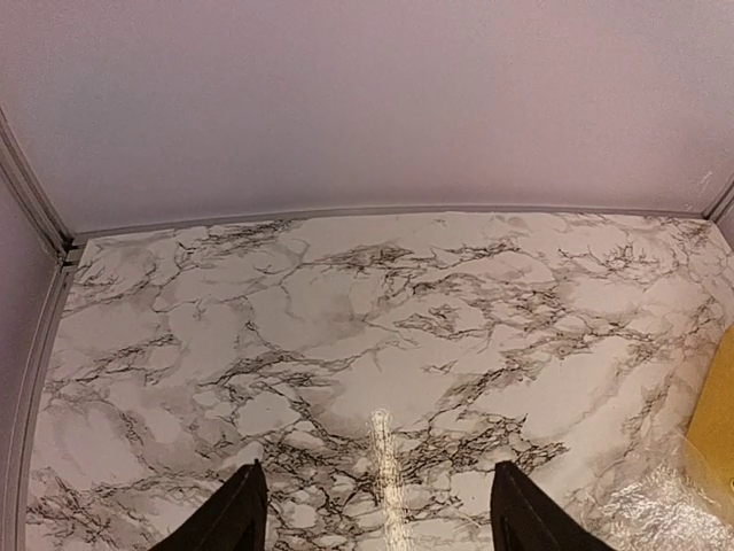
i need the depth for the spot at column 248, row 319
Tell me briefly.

Maybe 15.2 in.

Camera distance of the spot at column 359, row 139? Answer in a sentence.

I'd estimate 17.0 in.

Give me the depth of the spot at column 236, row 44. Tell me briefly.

Around 12.5 in.

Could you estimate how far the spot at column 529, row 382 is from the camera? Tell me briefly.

Roughly 14.4 in.

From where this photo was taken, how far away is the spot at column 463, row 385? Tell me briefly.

Estimated at 14.2 in.

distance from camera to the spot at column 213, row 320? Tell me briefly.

15.0 in from the camera.

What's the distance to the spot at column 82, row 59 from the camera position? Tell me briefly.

Around 11.1 in.

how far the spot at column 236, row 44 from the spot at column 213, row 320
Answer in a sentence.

I'd say 11.2 in.

